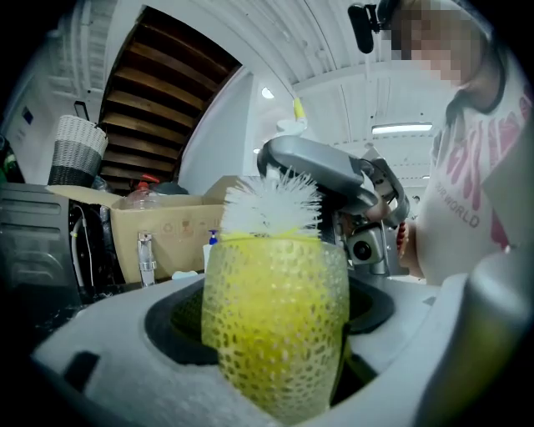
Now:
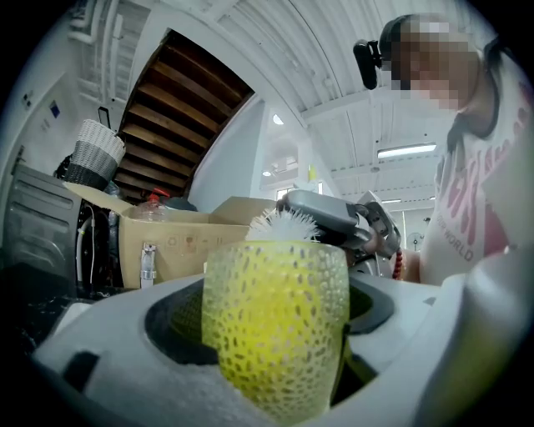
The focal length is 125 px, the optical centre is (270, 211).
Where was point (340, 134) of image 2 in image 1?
[334, 108]
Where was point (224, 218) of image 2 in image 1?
[217, 199]
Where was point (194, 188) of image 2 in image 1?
[184, 170]
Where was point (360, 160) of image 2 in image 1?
[353, 135]
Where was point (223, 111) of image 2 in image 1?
[208, 86]
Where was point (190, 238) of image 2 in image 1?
[186, 221]
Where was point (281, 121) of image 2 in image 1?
[271, 94]
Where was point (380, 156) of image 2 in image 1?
[374, 132]
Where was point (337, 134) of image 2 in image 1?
[331, 108]
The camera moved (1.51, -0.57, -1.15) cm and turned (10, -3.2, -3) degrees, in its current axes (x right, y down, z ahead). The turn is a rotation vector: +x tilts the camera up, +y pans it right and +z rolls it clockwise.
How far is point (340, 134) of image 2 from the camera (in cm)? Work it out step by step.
Same point in image 1: (334, 108)
Lens distortion: too large to triangulate
Estimated depth: about 188.3 cm
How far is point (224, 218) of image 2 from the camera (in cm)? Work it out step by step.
Same point in image 1: (217, 199)
Lens distortion: small
With the camera's turn undone = (217, 199) rotated by (-10, 3.2, 3) degrees = (225, 218)
Disparity in x = 225 - 224 = 1 px, too small to triangulate
Estimated depth: about 86.7 cm
